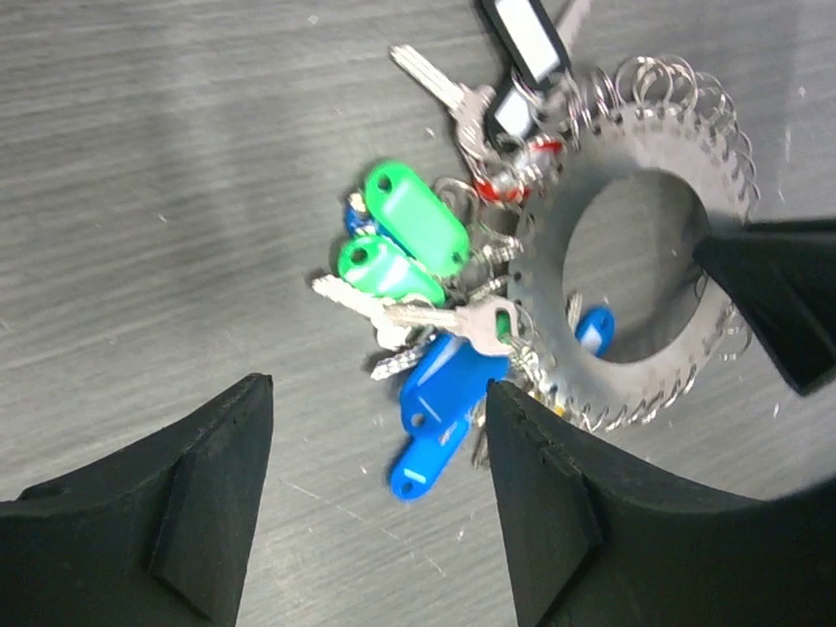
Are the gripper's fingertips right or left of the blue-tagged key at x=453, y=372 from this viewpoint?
left

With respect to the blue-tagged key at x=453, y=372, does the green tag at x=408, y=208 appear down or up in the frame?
up

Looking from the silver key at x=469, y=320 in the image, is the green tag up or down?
up

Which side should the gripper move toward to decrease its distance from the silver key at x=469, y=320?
right

